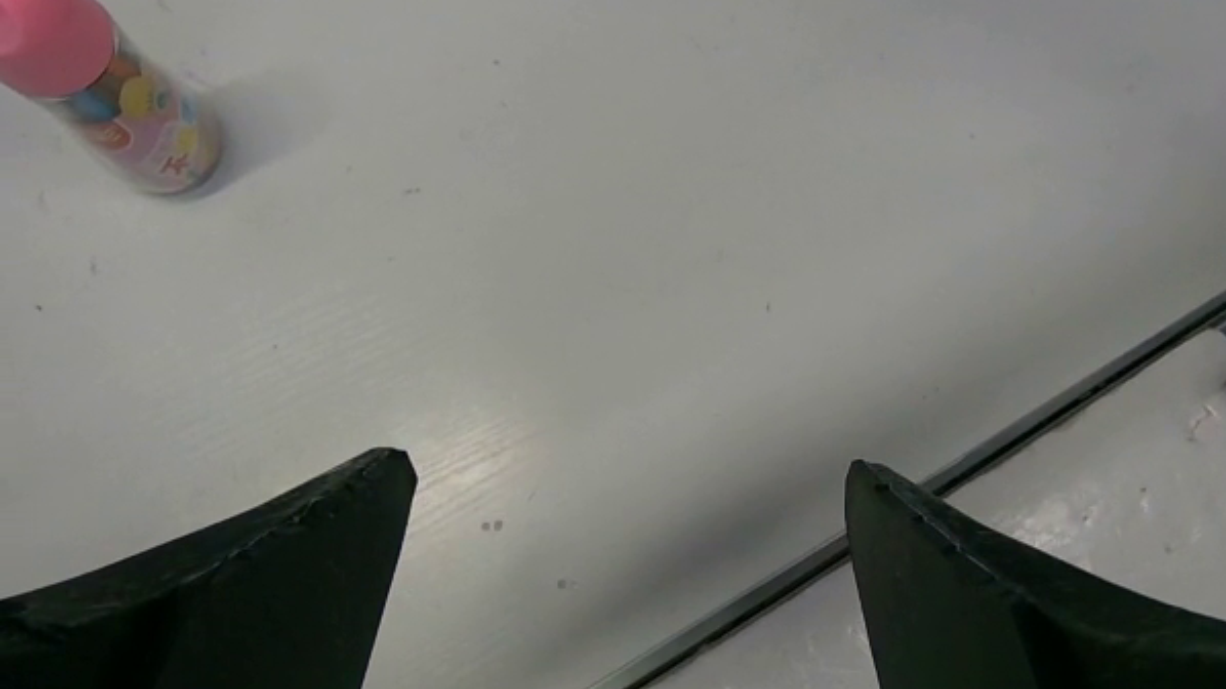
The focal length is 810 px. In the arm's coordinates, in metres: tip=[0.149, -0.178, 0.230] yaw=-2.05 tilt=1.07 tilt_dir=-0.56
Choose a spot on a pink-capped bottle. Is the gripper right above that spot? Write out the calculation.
Pink-capped bottle: at (66, 56)
Spot straight below the gripper: (574, 506)
Gap right in the image ≈ -0.173 m
Gap up in the image ≈ 0.140 m
Image right, in the arm's axes = (cos(yaw), sin(yaw)) = (cos(-2.05), sin(-2.05)) = (-0.461, -0.887)
Image up, in the arm's axes = (-sin(yaw), cos(yaw)) = (0.887, -0.461)
Move = gap right × image right + gap up × image up = -0.173 × (-0.461, -0.887) + 0.140 × (0.887, -0.461) = (0.204, 0.089) m
Goal = tip + move = (0.149, -0.178) + (0.204, 0.089) = (0.353, -0.089) m
Distance to move = √(0.204² + 0.089²) = 0.223 m
Lined up (within 0.02 m)? 0.223 ≥ 0.02, so no
